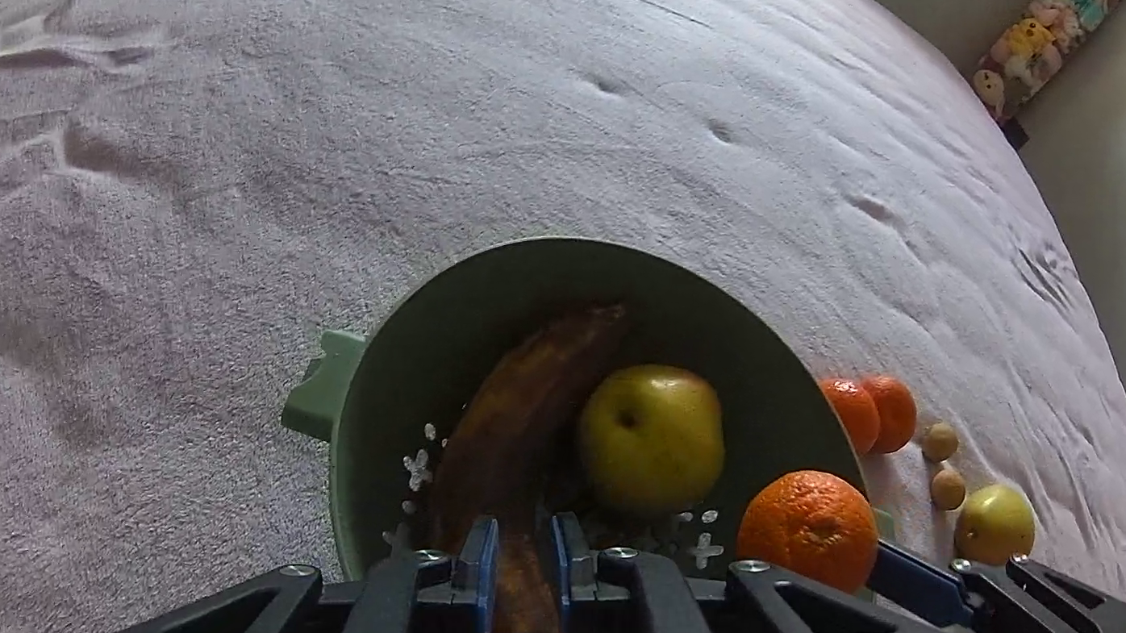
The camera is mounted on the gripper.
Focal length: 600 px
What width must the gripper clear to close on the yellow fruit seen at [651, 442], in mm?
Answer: 56 mm.
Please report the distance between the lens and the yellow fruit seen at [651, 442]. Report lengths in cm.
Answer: 21.4 cm.
